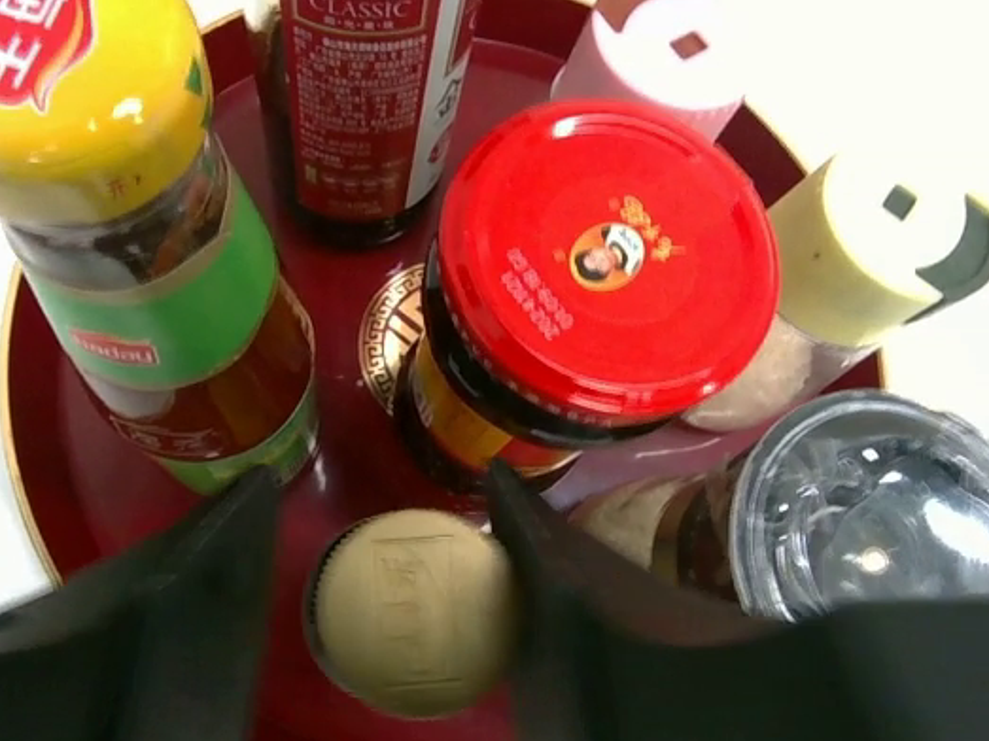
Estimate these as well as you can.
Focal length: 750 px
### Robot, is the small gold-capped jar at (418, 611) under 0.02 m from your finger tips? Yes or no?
no

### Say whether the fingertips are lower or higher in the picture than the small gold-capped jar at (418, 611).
higher

